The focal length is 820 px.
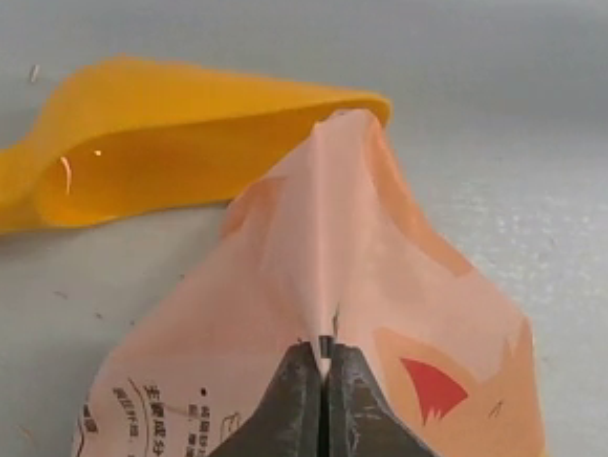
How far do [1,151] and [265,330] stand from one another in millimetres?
140

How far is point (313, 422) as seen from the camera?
0.107m

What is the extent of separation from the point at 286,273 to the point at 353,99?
0.388ft

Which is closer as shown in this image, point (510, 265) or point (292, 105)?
point (292, 105)

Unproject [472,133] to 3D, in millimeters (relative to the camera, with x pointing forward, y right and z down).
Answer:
(326, 67, -38)

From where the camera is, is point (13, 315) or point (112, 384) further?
point (13, 315)

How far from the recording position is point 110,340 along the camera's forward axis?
290 millimetres

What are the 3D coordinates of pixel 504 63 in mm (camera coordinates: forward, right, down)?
(335, 82, -67)

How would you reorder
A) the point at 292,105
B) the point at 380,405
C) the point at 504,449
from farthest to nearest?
the point at 292,105 → the point at 504,449 → the point at 380,405

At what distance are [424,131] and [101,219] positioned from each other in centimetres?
12.8

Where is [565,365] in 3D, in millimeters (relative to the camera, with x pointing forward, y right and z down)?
(306, 99, 52)

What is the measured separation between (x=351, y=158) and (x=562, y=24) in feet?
0.721

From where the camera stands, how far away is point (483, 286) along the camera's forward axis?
0.190 m

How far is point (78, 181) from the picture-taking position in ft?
0.903

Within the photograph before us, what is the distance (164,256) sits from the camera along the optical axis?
299mm

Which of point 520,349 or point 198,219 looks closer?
point 520,349

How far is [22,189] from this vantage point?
0.861 feet

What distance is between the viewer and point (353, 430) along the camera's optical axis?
10.2cm

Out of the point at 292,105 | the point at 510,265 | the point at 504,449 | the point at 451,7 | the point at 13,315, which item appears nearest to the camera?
the point at 504,449

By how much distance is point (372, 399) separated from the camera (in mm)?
115

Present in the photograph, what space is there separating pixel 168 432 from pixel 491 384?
0.078 metres

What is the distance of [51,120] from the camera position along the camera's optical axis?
262 millimetres

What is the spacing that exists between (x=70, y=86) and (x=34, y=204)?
39 mm
